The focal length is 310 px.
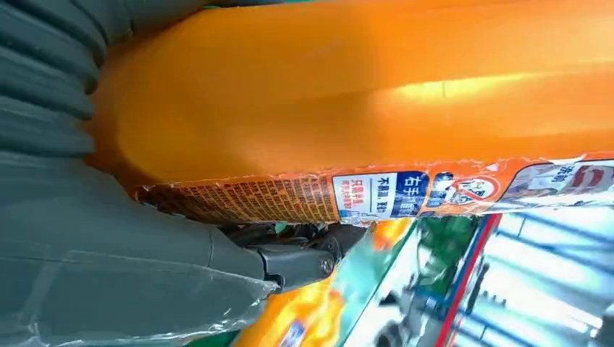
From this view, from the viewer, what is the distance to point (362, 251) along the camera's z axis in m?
0.663

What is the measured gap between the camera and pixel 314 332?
436 millimetres

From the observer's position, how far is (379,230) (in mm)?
582

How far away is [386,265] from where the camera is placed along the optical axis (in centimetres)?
82.0
